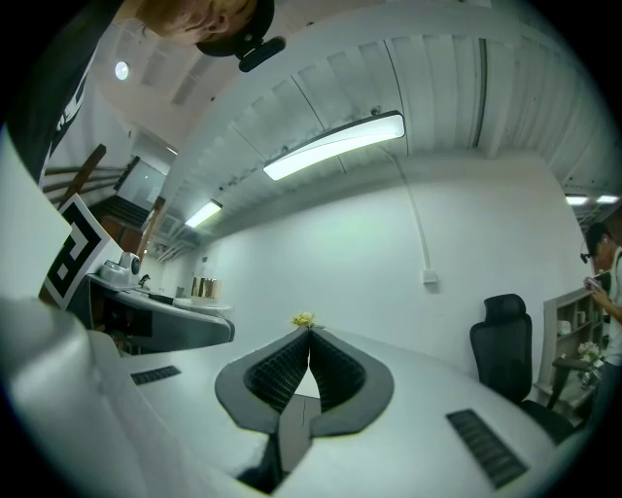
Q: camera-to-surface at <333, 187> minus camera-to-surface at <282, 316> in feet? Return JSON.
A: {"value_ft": 1.2}
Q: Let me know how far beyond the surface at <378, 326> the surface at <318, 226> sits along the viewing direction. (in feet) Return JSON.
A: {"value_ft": 2.1}
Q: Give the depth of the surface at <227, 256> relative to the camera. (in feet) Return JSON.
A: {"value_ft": 7.3}
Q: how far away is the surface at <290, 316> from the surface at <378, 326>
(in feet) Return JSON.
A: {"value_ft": 2.5}
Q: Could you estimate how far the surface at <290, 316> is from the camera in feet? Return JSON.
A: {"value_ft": 4.1}
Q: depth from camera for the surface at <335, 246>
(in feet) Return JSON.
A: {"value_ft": 4.4}
